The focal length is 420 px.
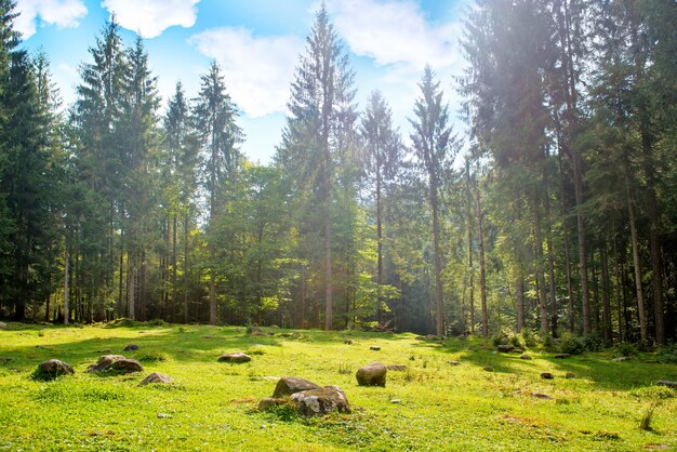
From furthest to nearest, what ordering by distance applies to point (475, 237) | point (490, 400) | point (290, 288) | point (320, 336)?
point (290, 288) > point (475, 237) > point (320, 336) > point (490, 400)

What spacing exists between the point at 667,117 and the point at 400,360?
13349 millimetres

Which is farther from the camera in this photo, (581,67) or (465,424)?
(581,67)

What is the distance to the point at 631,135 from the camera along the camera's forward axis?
20.2 m

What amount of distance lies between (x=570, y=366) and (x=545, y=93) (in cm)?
1543

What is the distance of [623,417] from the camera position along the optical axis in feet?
27.7

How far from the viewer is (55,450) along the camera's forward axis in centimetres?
532

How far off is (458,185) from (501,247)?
7.46 meters

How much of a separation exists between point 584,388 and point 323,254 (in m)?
23.1

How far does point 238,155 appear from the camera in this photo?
42.2 meters

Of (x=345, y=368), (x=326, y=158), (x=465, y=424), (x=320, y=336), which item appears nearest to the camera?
(x=465, y=424)

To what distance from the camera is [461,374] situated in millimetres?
13383

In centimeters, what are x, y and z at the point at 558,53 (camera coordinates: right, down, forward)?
(1245, -976, 2372)

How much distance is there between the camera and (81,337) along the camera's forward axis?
66.1ft

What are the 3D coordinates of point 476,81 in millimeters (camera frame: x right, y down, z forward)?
(8663, -9071, 26344)

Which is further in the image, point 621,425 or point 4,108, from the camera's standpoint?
point 4,108

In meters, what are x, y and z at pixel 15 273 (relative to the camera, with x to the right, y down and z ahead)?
(-24.73, 3.60, 32.12)

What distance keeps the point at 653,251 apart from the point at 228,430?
22.5m

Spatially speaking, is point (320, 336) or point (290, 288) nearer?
point (320, 336)

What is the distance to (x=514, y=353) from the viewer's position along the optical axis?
20.1 metres

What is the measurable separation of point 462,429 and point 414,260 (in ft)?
95.7

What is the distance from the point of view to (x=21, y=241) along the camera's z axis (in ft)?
108

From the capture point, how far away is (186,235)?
40281mm
